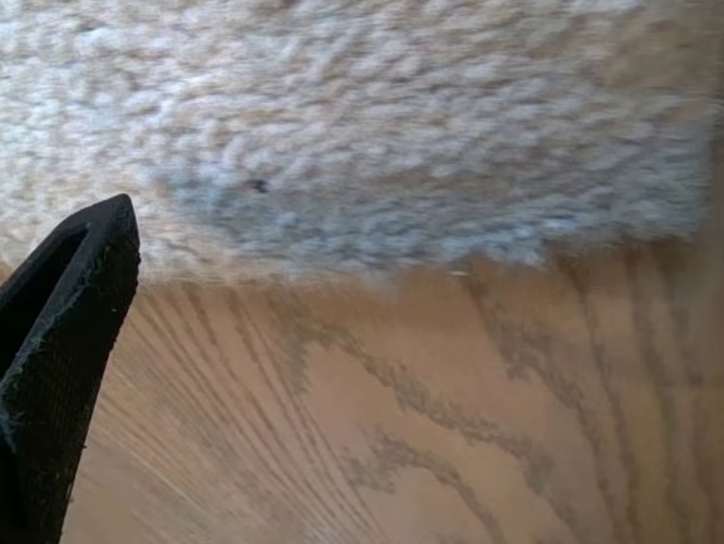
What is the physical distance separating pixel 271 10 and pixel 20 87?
0.050 metres

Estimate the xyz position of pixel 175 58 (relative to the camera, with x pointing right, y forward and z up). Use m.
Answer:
(-0.028, 0.123, 0.032)

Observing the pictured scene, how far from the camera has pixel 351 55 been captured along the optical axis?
0.118 metres

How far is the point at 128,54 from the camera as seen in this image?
124 millimetres

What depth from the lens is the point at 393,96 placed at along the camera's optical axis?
123 millimetres

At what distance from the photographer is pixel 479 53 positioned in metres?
0.117

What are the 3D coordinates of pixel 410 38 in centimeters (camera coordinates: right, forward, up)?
(0.7, 11.5, 3.3)

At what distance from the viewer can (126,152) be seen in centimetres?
14.0

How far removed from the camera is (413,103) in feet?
0.409

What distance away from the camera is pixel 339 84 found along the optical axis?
122mm

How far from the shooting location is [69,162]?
0.481 feet

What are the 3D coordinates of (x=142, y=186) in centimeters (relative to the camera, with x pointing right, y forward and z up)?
(-3.9, 14.7, 1.5)

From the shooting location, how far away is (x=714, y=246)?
16.3cm
